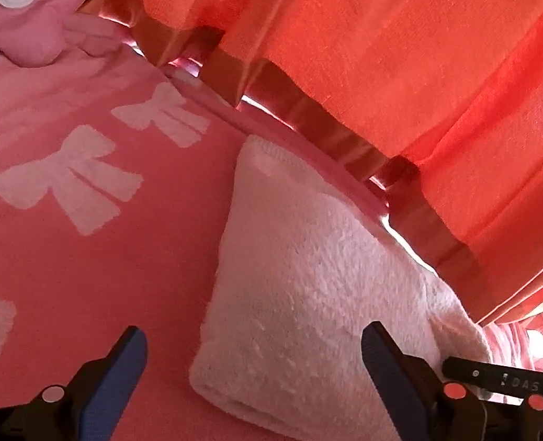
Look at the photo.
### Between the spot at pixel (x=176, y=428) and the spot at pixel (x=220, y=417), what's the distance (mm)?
roughly 31 mm

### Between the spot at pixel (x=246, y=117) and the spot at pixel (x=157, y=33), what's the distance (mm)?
roughly 175 mm

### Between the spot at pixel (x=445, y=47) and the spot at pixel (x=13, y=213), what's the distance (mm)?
roughly 486 mm

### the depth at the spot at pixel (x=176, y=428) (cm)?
roughly 15.2 cm

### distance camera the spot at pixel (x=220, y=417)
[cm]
roughly 17.2 cm

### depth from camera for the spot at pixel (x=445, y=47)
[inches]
roughly 13.0 in

